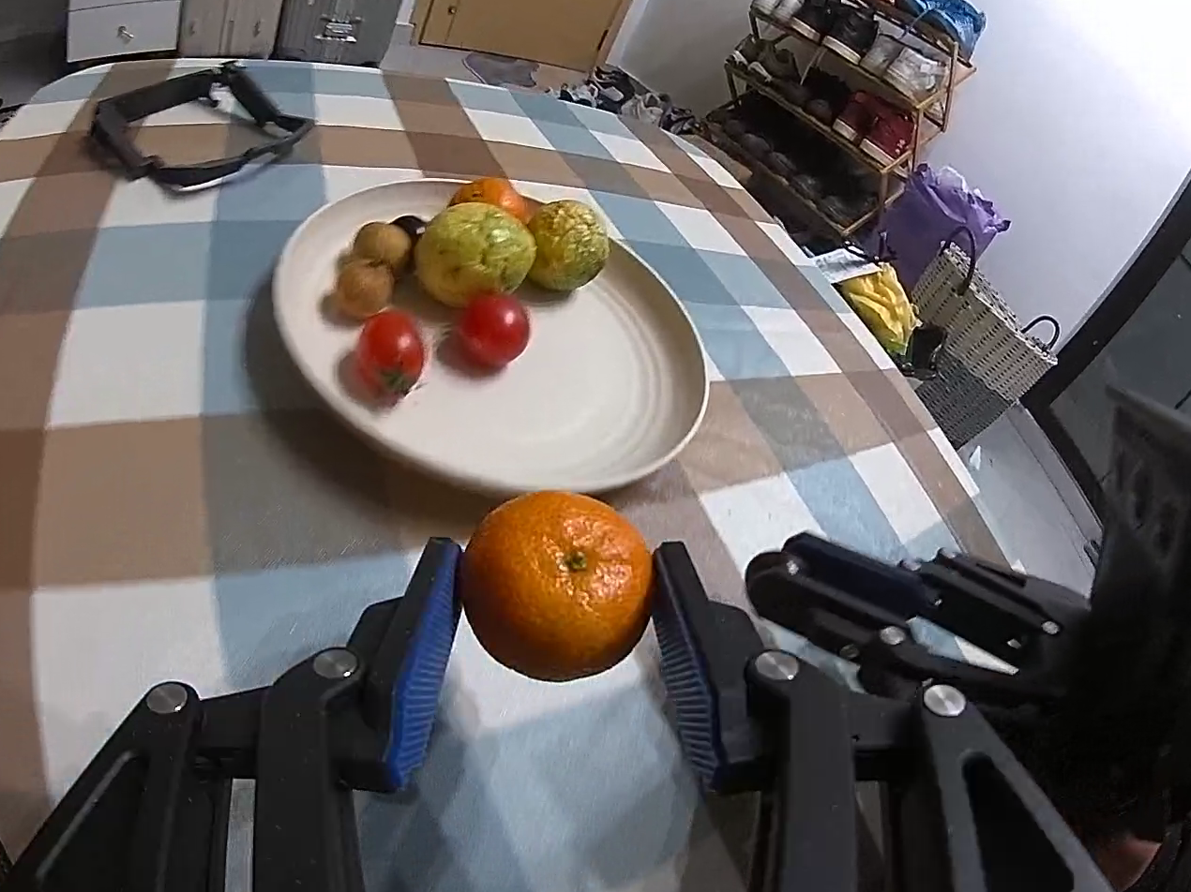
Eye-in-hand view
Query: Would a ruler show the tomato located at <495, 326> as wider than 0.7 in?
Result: Yes.
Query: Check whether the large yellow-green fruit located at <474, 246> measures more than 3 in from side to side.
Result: No.
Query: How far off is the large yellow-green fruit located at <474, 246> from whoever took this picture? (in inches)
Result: 9.3
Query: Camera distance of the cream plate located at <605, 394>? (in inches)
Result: 10.5
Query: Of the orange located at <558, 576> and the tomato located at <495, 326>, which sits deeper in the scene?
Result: tomato
